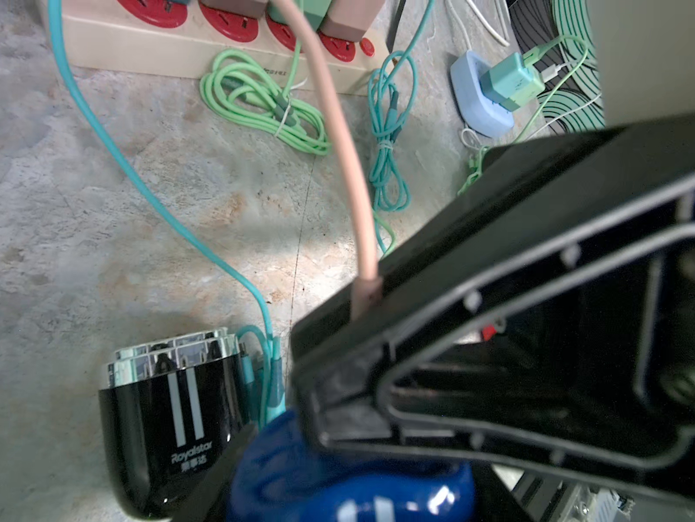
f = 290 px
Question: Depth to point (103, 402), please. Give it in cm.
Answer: 11.7 centimetres

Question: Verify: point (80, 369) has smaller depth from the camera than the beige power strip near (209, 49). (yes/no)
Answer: Yes

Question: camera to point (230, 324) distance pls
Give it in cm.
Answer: 17.1 centimetres

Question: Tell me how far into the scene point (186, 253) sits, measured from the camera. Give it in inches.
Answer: 6.6 inches

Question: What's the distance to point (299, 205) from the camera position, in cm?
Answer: 21.7 centimetres

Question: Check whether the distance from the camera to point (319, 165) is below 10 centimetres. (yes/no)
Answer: No

